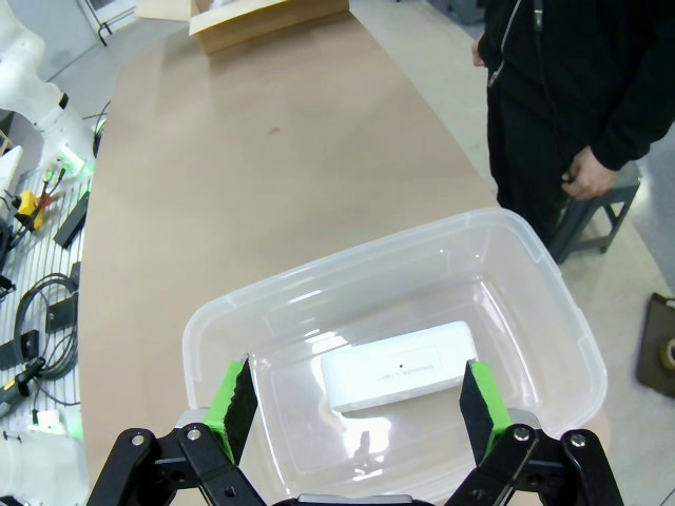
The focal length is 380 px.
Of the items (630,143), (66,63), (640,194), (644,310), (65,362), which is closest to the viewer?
(630,143)

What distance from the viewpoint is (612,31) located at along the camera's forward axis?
1.208 ft

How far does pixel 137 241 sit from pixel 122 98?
1.509 ft

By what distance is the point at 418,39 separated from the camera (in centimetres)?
213.2

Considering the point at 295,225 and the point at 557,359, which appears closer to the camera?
the point at 557,359

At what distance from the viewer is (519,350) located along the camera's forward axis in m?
0.360

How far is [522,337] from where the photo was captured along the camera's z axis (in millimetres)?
360

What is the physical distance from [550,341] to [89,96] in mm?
3518

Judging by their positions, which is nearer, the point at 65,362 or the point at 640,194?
the point at 65,362

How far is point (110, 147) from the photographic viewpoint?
2.109 ft

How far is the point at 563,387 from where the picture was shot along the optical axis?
11.82 inches

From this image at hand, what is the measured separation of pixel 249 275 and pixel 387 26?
246.8cm

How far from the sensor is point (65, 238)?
0.726 meters

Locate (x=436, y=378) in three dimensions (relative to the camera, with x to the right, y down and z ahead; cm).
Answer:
(8.1, 9.5, 29.8)

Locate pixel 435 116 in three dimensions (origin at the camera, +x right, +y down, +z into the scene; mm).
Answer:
(146, -220, 535)

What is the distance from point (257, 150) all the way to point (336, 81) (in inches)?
7.59

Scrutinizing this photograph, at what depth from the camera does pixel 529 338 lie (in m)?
0.353

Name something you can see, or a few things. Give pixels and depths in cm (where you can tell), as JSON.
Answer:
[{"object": "bare white clock", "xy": [401, 365], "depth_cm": 30.5}, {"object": "clear plastic bin", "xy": [527, 306]}]
